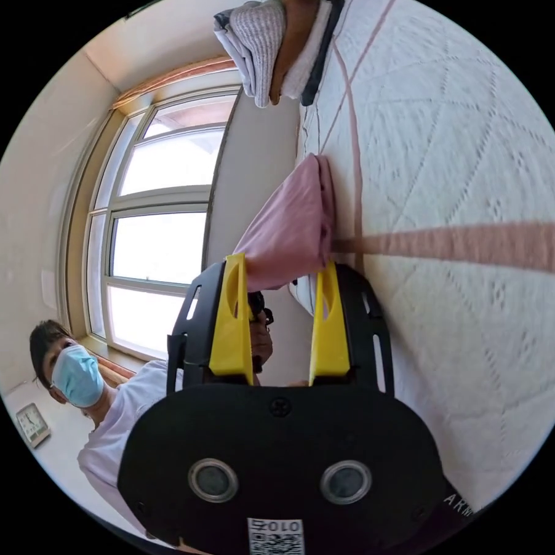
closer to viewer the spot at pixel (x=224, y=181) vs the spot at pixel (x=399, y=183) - the spot at pixel (x=399, y=183)
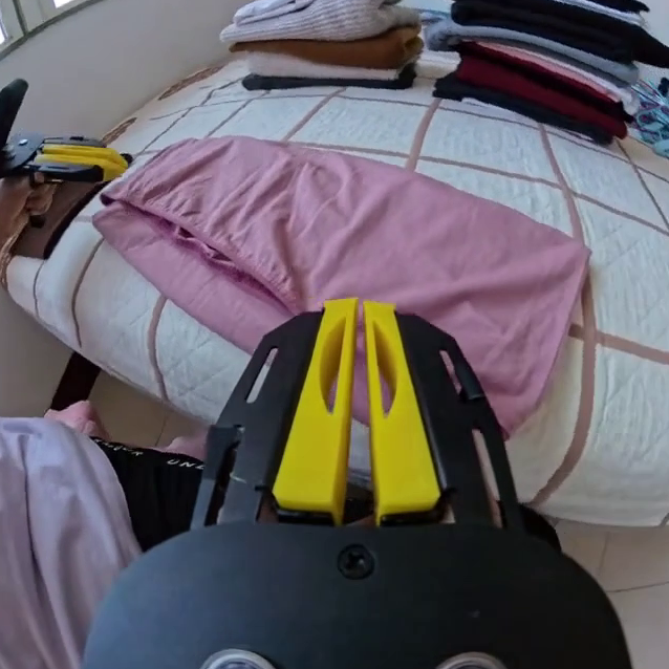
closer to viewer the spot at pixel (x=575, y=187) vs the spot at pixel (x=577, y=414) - the spot at pixel (x=577, y=414)
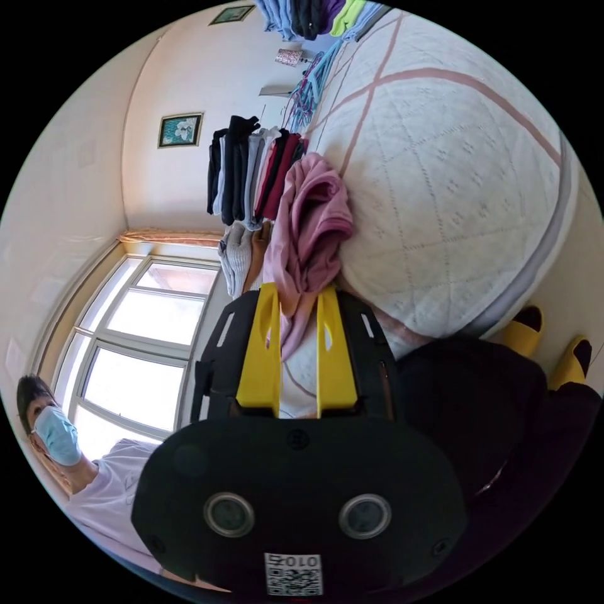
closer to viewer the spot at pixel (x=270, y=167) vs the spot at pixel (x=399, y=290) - the spot at pixel (x=399, y=290)
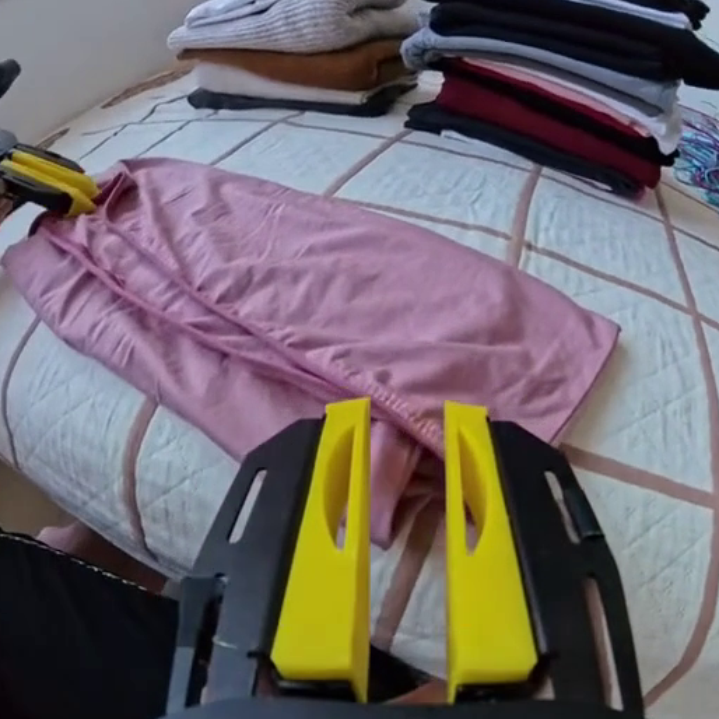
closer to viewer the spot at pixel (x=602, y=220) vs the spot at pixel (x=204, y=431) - the spot at pixel (x=204, y=431)
